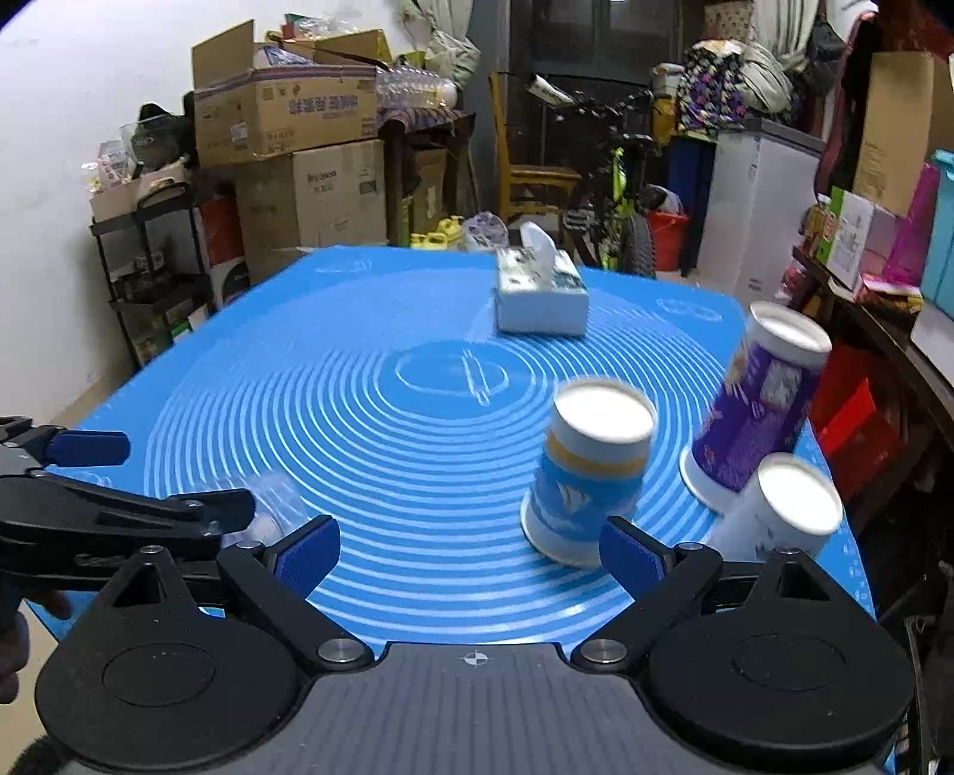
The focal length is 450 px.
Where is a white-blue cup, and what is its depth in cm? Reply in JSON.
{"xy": [597, 445], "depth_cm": 19.6}
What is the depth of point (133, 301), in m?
0.952
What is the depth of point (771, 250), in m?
1.155
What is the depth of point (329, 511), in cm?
26.3
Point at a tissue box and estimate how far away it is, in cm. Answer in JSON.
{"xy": [538, 300], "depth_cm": 42.8}
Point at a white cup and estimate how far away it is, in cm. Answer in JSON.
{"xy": [786, 507], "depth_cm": 16.4}
